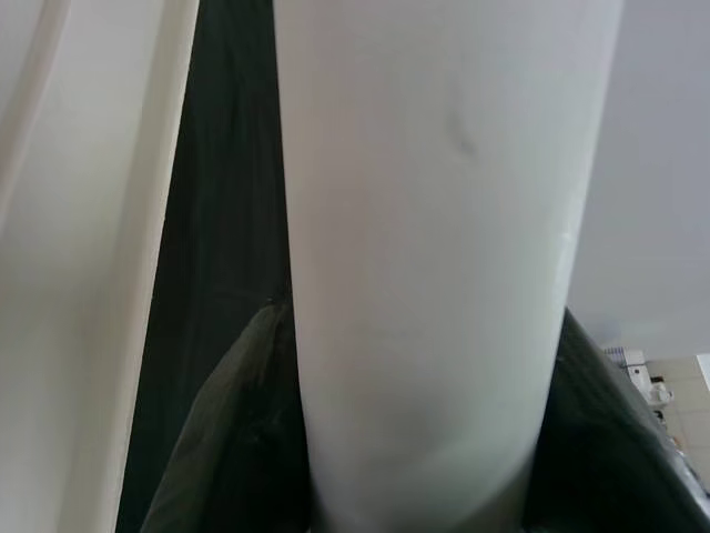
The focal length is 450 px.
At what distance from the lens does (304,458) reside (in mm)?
62

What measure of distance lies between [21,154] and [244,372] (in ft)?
0.595

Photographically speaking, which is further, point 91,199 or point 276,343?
point 91,199

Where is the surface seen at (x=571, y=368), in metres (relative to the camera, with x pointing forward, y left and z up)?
(0.061, -0.029, -0.014)

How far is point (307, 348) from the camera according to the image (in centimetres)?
5.9

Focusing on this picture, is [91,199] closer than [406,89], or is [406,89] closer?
[406,89]

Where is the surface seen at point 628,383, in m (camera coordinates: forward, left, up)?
(0.062, -0.037, -0.016)

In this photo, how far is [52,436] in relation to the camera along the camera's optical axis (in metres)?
0.152

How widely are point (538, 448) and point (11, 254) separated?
0.187 m

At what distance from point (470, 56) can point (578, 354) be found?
0.042 m

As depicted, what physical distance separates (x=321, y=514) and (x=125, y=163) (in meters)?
0.203

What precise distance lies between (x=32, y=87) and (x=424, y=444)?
8.98 inches

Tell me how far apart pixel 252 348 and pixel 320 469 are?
0.062ft

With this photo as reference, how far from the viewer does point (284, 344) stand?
0.063m

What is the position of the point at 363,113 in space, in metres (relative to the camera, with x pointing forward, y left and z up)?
(0.056, 0.000, 0.019)

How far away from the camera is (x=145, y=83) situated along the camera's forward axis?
23.9cm

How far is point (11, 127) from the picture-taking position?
0.603 ft

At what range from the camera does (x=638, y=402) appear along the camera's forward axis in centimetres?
5.9

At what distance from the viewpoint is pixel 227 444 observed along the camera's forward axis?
0.055 meters

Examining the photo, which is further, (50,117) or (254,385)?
(50,117)

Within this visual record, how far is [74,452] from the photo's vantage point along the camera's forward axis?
155mm
